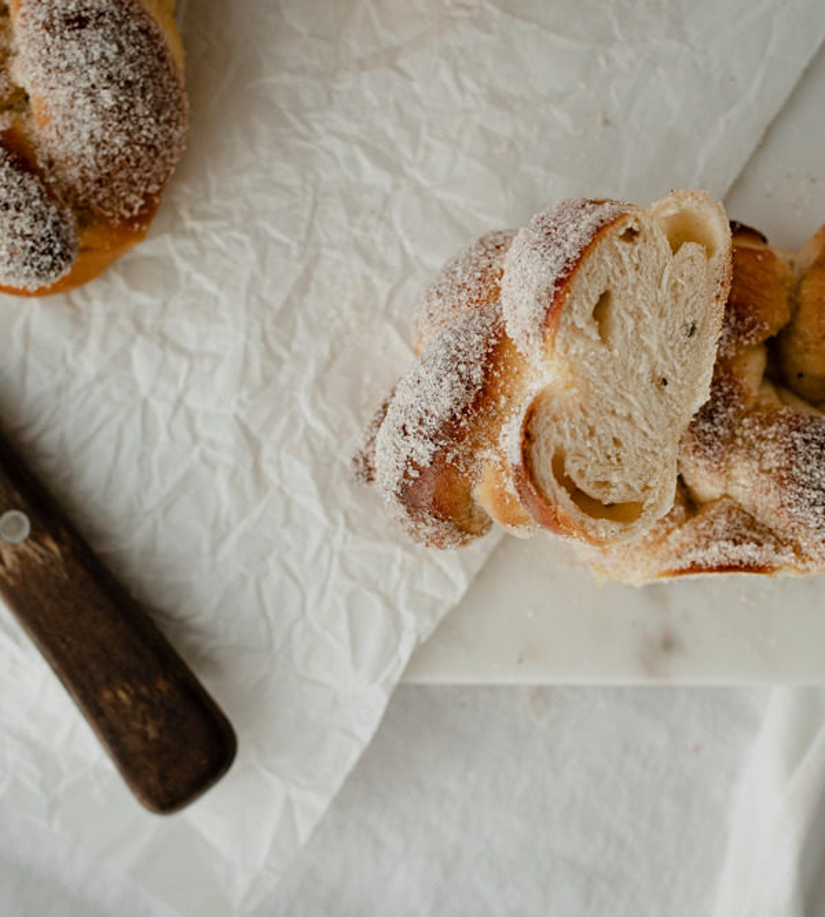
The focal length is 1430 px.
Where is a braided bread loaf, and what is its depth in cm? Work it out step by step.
Pixel: (557, 376)
Opposite edges: (409, 529), (717, 205)
Apparent span = sqrt((717 - 409)**2 + (529 - 205)**2) = 447 px
Real span ~ 13.0 cm
Depth = focal length * real span / apparent span = 1430 * 13.0 / 447 = 41.6 cm
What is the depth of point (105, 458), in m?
0.518
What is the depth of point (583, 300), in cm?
39.9
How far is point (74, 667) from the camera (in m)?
0.503
